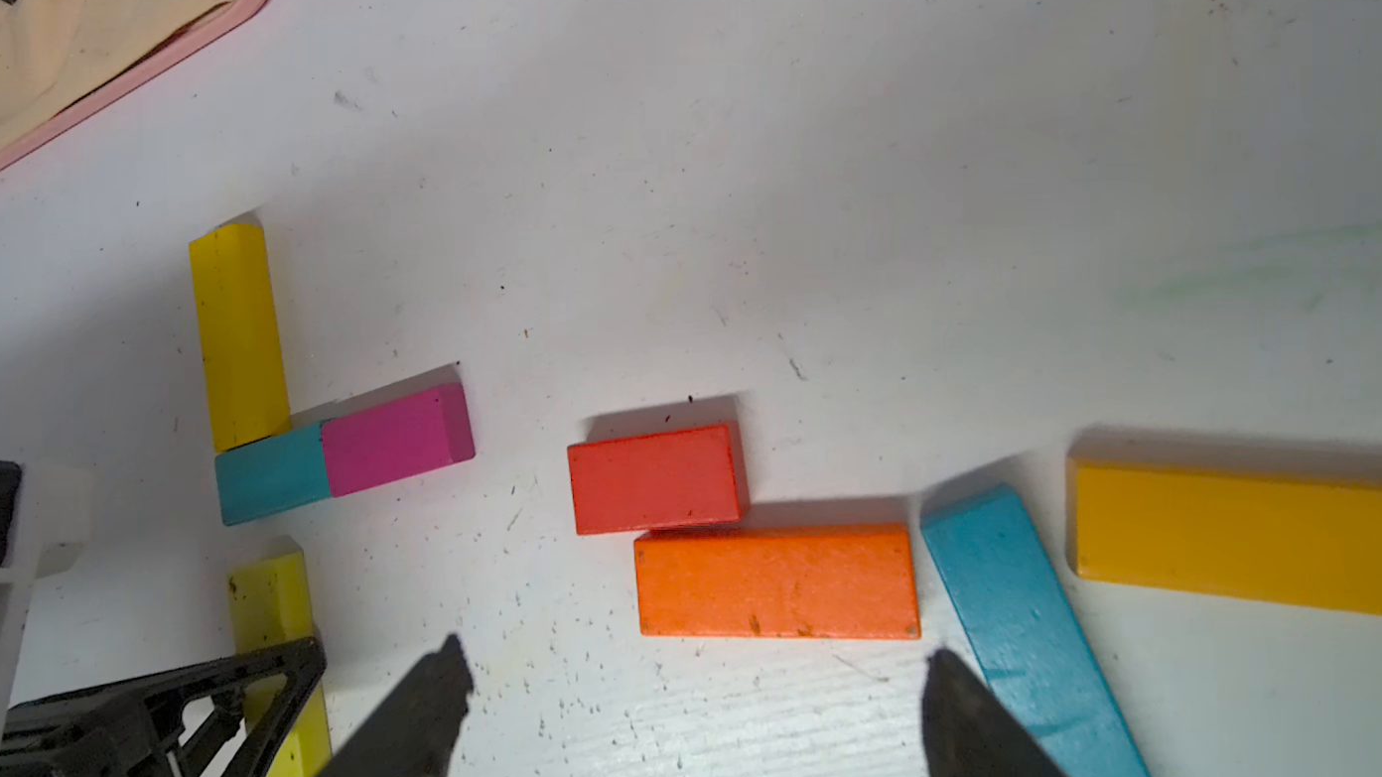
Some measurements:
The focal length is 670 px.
<question>Guess the length of the red block near (x=653, y=478). [cm]</question>
<answer>6.0 centimeters</answer>
<question>How much length does the orange block near (x=777, y=581) have (cm)?</question>
<answer>8.8 centimeters</answer>
<question>What's the range from the camera to the long blue block near (x=1045, y=655) (cm)?</question>
<answer>18.8 centimeters</answer>
